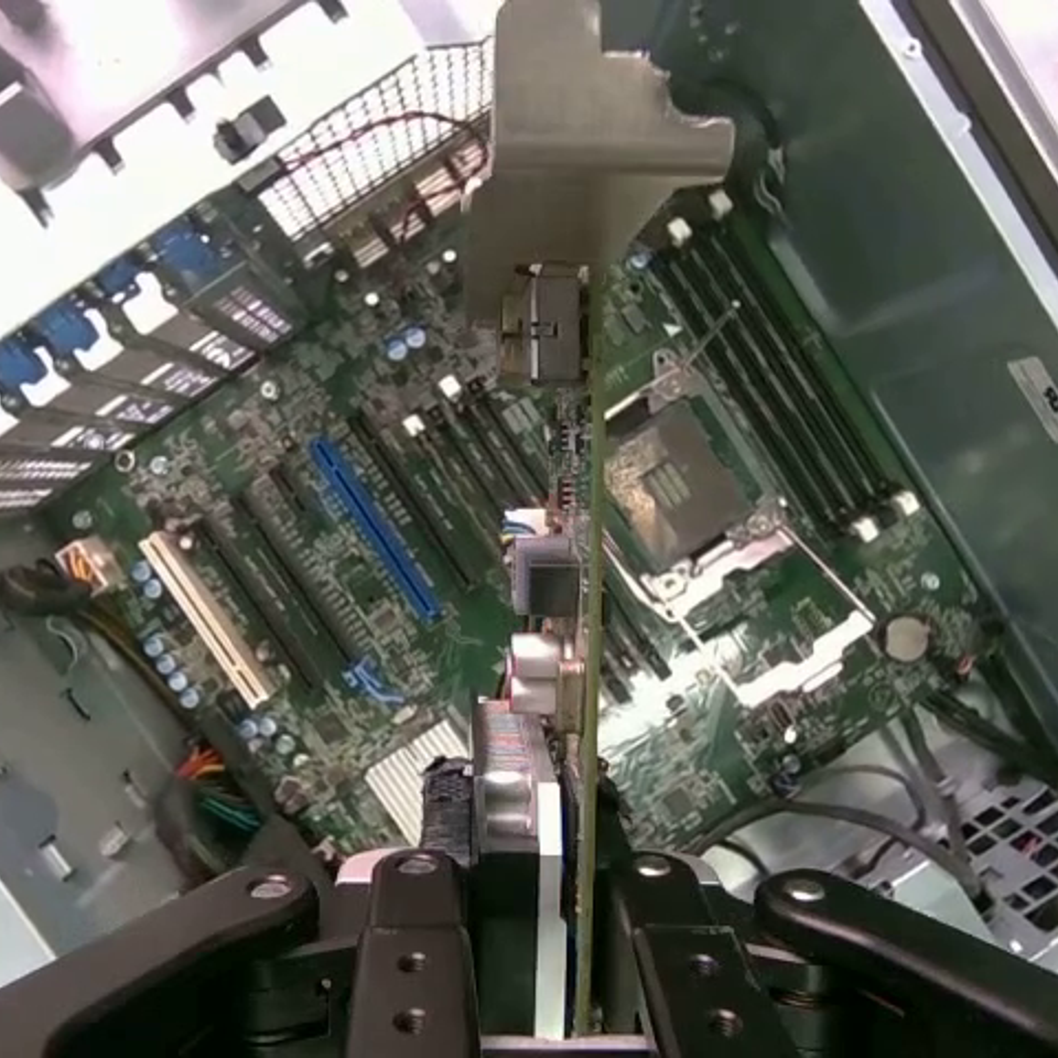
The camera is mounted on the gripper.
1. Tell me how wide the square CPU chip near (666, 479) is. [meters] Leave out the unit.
0.05
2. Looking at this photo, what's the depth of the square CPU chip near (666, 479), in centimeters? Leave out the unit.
37
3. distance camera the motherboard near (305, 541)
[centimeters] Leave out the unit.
38
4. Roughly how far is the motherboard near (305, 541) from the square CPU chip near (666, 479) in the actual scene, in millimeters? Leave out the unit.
158
